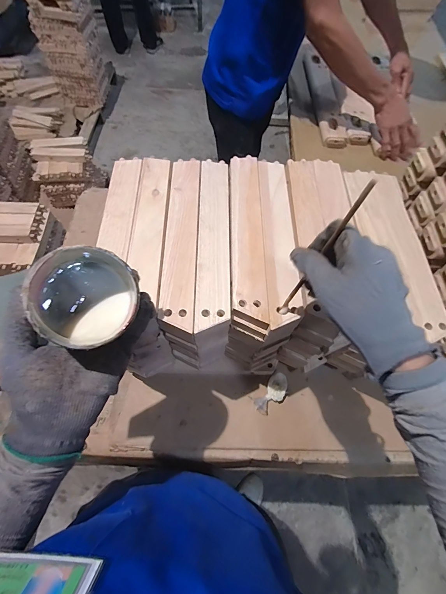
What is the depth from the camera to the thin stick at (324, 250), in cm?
28.1
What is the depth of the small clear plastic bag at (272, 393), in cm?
53.3
